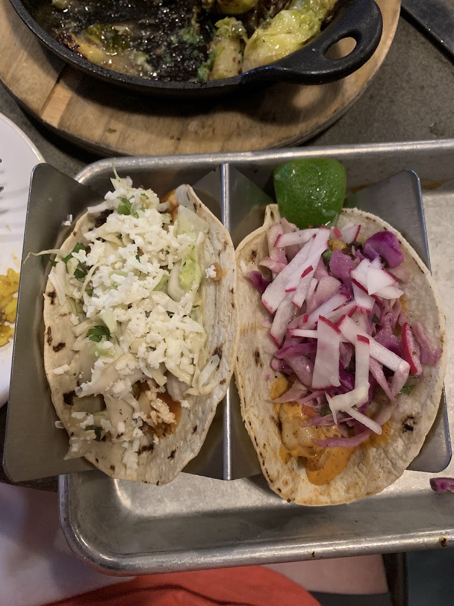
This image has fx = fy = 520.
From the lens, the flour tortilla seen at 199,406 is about 22.3 centimeters away.
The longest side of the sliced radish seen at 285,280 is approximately 3.7 centimeters.
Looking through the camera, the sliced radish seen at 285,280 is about 24.1 centimeters away.
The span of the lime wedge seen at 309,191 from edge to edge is 3.3 centimeters.
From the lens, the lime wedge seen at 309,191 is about 24.9 centimeters away.
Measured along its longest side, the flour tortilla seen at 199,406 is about 12.2 centimeters.
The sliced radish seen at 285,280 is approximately 1.0 centimeters in width.
